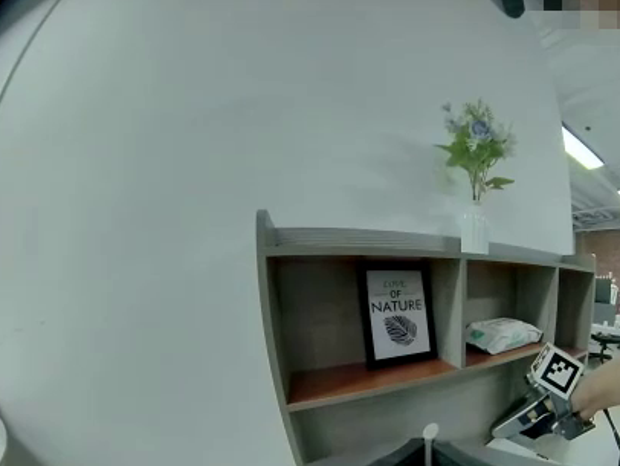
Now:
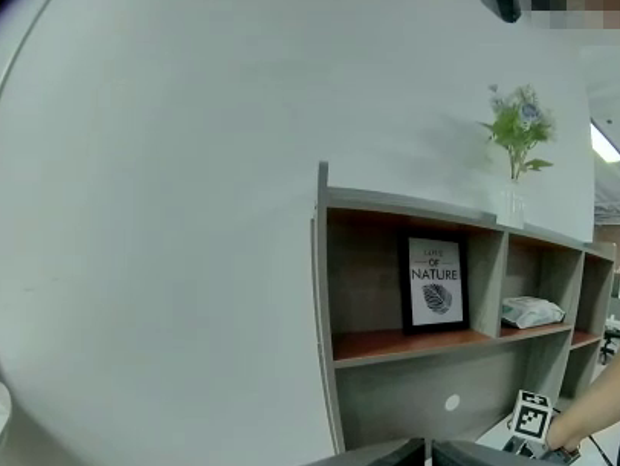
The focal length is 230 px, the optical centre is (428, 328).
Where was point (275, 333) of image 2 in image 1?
[241, 374]
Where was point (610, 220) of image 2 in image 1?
[597, 226]
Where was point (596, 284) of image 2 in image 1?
[577, 298]
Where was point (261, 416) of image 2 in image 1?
[235, 452]
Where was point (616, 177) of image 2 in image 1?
[599, 183]
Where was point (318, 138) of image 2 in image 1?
[270, 178]
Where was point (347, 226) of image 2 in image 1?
[300, 265]
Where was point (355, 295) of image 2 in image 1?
[316, 333]
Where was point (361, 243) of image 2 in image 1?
[318, 281]
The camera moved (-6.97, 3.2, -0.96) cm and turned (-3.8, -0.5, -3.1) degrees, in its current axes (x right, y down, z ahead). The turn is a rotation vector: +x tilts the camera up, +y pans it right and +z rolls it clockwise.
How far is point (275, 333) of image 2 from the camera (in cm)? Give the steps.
Same point in image 1: (241, 374)
Lens distortion: too large to triangulate
Depth: about 36.4 cm
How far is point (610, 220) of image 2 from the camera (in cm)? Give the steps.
Same point in image 1: (597, 226)
Lens distortion: too large to triangulate
Depth: about 411.2 cm
